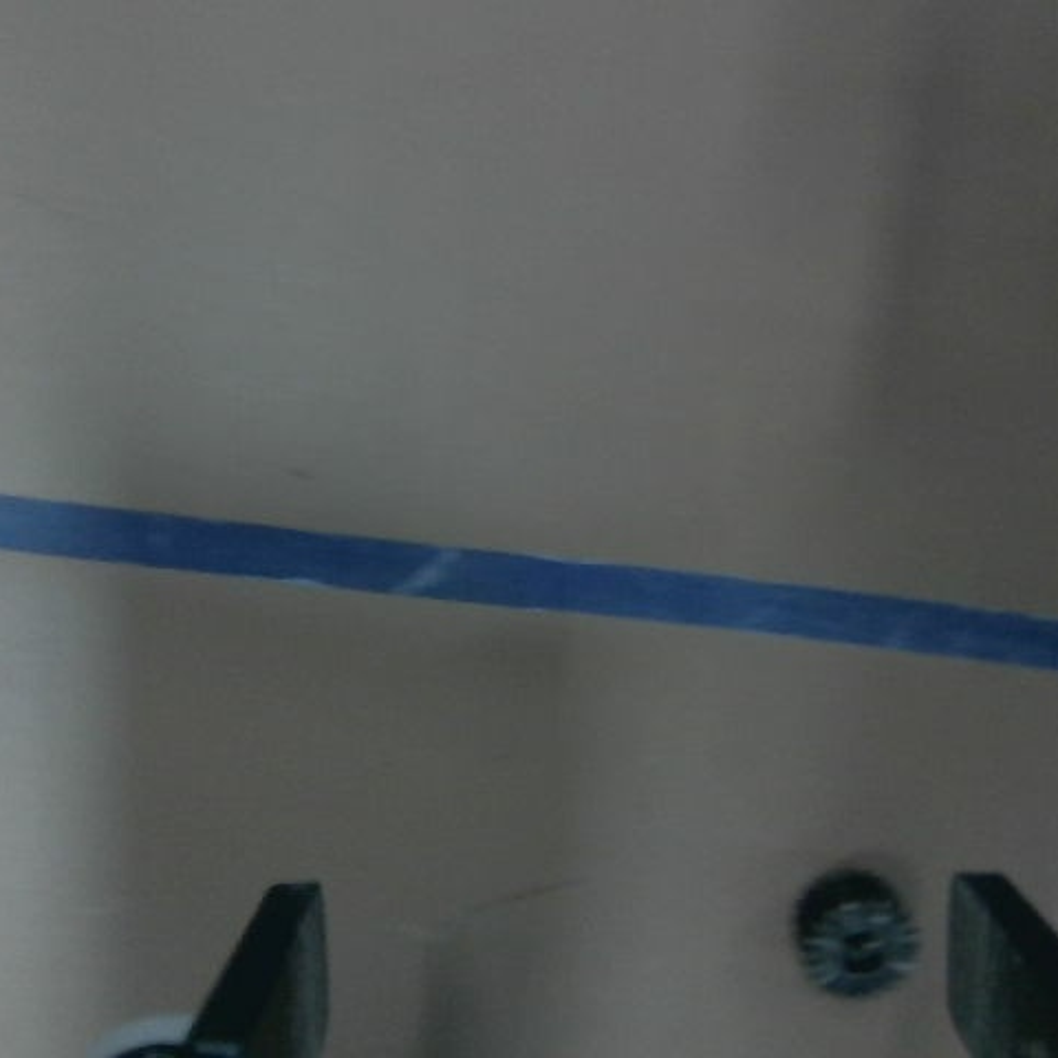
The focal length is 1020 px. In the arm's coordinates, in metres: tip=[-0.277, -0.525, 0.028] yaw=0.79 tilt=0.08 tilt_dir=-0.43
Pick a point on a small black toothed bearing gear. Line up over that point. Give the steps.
Small black toothed bearing gear: at (856, 935)
Going straight down, the gripper lands at: (611, 799)
Error right in the image: about 0.047 m
Error up in the image: about -0.029 m
Image right, in the arm's axes = (cos(yaw), sin(yaw)) = (cos(0.79), sin(0.79)) = (0.704, 0.710)
Image up, in the arm's axes = (-sin(yaw), cos(yaw)) = (-0.710, 0.704)
Move = error right * image right + error up * image up = 0.047 * (0.704, 0.710) + (-0.029) * (-0.710, 0.704) = (0.054, 0.013) m
Goal = tip + move = (-0.277, -0.525) + (0.054, 0.013) = (-0.223, -0.512) m
Length of the move = sqrt(0.054^2 + 0.013^2) = 0.056 m
Lined up already (within 0.02 m)? 0.056 >= 0.02, so no
